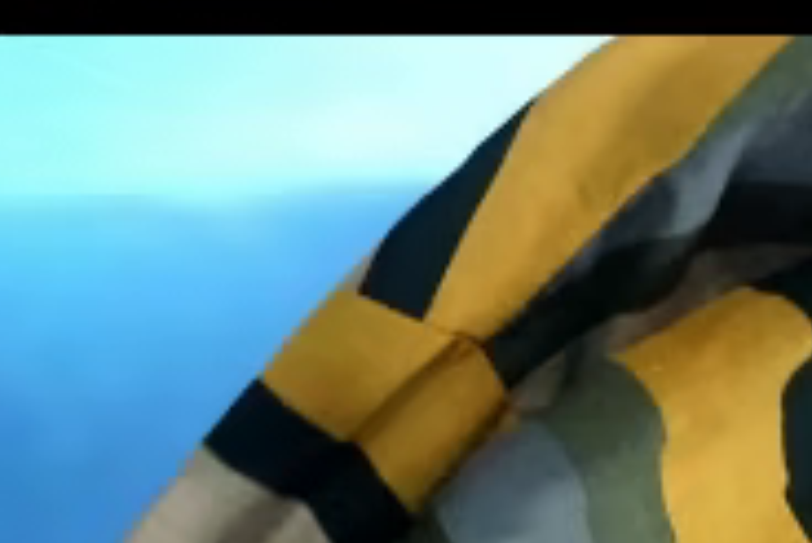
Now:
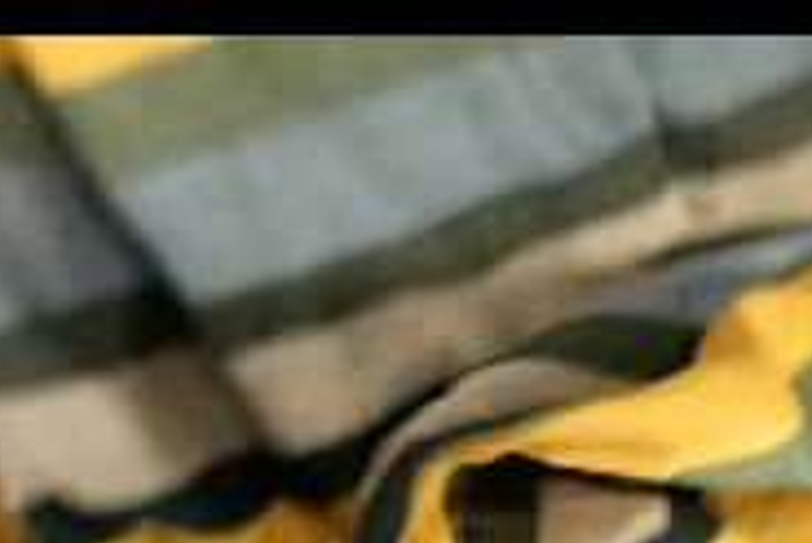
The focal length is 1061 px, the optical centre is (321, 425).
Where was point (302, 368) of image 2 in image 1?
out of view
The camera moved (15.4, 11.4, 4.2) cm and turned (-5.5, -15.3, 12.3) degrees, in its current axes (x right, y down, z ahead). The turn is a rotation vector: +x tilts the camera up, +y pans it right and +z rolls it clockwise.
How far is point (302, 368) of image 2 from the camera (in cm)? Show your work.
Same point in image 1: out of view, so can't triangulate
Depth by eye ≈ 21.6 cm
